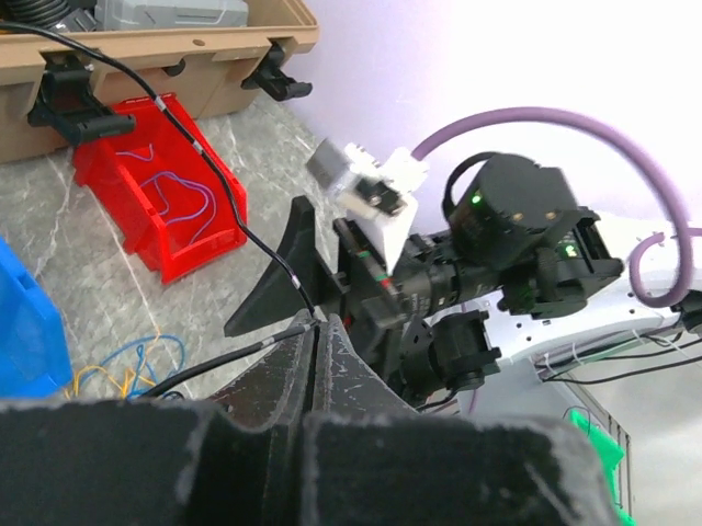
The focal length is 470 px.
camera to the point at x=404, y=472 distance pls 3.1 centimeters
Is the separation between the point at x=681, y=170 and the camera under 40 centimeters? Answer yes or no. No
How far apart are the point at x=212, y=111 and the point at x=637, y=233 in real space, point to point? 52.6 centimeters
